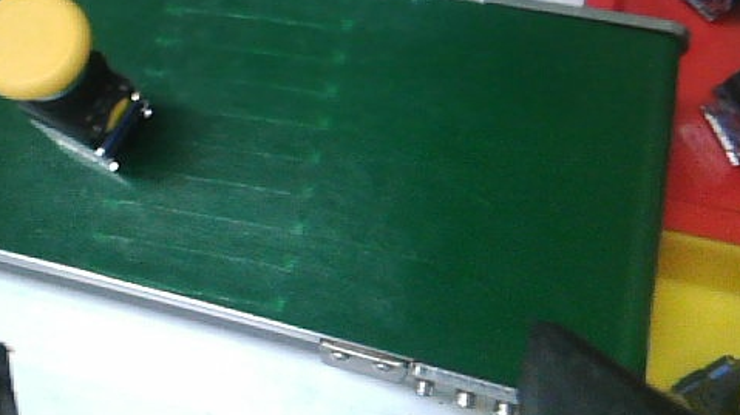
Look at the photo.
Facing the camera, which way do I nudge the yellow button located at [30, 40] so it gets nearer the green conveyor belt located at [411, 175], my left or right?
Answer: left
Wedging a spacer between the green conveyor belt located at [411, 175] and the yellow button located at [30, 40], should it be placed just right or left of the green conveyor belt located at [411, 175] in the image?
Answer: left
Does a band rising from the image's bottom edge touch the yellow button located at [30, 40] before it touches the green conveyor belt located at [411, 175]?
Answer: no
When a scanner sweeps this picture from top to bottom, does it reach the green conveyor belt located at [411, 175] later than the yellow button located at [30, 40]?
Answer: yes
